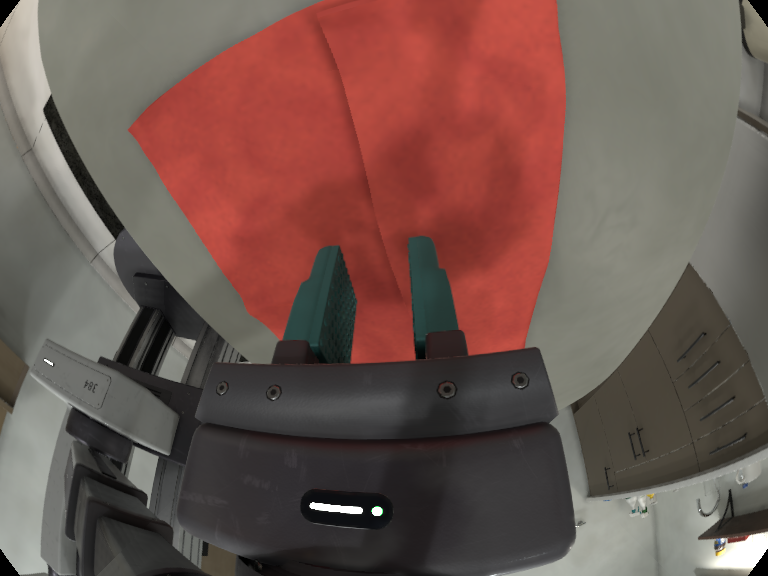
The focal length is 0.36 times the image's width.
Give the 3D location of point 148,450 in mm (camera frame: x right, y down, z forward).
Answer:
(-457, 315, 339)

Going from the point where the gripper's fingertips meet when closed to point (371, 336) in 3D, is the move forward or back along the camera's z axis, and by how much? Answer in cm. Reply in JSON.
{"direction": "forward", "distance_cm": 8.3}

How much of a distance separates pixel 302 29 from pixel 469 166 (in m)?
0.093

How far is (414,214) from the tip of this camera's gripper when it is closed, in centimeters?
3.3

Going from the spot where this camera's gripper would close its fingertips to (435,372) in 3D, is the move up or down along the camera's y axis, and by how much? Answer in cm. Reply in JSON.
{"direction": "down", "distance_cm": 2.7}

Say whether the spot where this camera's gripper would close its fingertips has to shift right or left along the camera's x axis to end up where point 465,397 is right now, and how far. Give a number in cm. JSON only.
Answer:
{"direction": "right", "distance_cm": 2.0}

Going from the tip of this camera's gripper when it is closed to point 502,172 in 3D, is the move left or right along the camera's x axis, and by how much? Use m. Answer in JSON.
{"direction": "right", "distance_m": 0.057}

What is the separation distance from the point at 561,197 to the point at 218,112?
179mm

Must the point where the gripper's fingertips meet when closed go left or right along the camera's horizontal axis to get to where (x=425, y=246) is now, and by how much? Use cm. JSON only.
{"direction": "right", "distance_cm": 1.8}

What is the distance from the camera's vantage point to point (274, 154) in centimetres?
11.0

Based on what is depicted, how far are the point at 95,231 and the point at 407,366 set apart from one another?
1.327 metres

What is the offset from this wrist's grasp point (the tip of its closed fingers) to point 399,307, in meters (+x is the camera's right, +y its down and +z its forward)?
(0.012, 0.020, 0.057)

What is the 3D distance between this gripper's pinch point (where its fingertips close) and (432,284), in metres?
0.043

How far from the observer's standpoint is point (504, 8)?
5.9 centimetres

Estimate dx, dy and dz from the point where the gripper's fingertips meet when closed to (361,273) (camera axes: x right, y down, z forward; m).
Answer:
(-0.011, -0.001, 0.034)

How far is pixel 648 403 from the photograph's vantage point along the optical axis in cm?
84.6

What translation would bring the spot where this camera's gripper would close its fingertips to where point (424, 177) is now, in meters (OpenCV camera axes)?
(0.020, -0.043, -0.012)

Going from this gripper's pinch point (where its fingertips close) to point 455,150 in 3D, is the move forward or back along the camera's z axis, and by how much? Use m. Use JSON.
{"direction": "back", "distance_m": 0.022}

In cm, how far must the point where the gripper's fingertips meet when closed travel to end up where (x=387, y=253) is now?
2.0

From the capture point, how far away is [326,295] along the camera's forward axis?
0.321 ft
